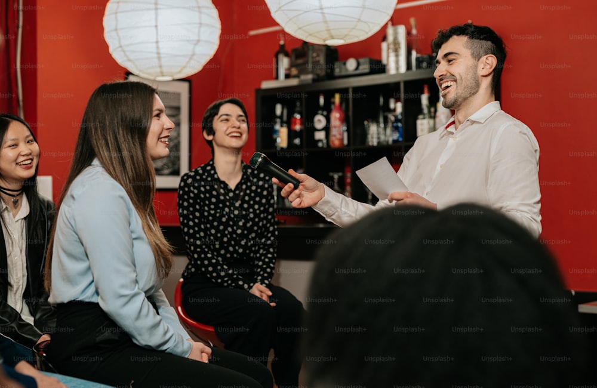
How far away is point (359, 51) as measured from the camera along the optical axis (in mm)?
4477

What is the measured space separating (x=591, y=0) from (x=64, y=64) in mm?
3576

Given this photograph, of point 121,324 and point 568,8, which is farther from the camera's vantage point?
point 568,8

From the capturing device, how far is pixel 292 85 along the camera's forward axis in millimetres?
4328

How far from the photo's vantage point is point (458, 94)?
214 cm

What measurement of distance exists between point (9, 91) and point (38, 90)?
19 centimetres

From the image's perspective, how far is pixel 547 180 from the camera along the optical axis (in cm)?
362

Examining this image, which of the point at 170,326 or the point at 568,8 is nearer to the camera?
the point at 170,326

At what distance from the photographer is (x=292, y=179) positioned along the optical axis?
204 cm

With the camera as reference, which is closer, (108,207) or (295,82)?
(108,207)

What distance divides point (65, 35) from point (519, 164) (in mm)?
3402

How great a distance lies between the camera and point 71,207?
1.59 metres

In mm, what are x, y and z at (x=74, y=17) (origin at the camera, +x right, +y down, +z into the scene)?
(-1641, -1296, 4086)

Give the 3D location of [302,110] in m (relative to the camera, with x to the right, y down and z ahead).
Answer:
(0.03, -0.66, 4.39)

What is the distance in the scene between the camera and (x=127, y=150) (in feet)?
5.71

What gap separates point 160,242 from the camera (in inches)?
68.9

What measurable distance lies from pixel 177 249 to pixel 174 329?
156 centimetres

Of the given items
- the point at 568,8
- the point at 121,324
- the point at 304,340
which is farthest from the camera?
the point at 568,8

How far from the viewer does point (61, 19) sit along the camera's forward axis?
13.1 ft

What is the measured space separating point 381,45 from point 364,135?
690 millimetres

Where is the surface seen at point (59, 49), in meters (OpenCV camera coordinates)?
(-1.71, -1.04, 4.00)

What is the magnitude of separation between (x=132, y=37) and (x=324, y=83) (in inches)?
69.9

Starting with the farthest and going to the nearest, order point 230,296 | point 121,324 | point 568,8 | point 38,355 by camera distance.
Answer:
point 568,8, point 230,296, point 38,355, point 121,324
